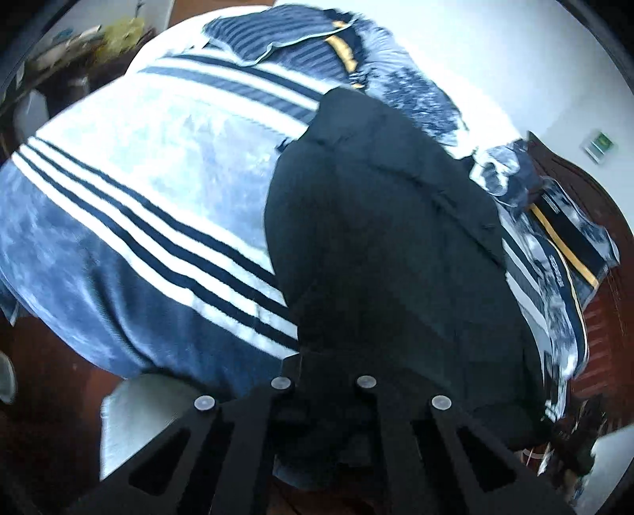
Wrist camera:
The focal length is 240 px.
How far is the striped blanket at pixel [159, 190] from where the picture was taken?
about 8.6 inches
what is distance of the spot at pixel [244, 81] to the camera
about 17.0 inches
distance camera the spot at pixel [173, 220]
about 8.3 inches
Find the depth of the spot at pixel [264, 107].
about 15.4 inches
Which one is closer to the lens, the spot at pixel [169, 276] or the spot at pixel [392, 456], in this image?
the spot at pixel [392, 456]
